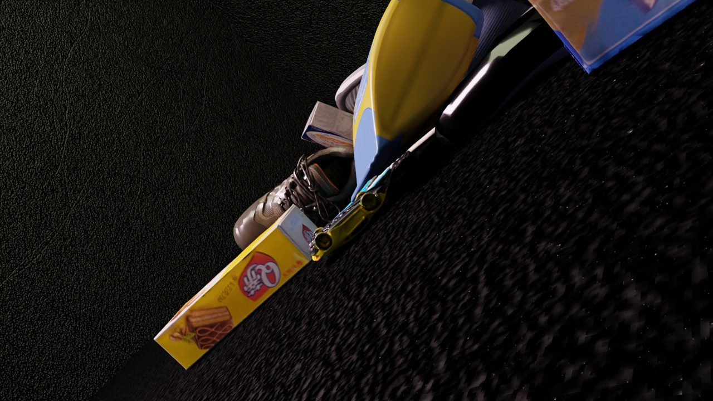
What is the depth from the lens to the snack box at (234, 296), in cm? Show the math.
Edges: (169, 353), (313, 222)
Real size across the line of sight ≈ 25.9 cm
Size in pixels = √((313 - 169)² + (353 - 222)²) = 195 px
Focal length ≈ 510 px
Distance = focal length · real size / size in pixels = 510 · 25.9 / 195 = 67.7 cm
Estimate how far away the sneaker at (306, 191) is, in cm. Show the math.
Edges: (243, 249), (351, 146)
Real size across the line of sight ≈ 21.6 cm
Size in pixels = √((351 - 243)² + (249 - 146)²) = 149 px
Distance = focal length · real size / size in pixels = 510 · 21.6 / 149 = 73.9 cm
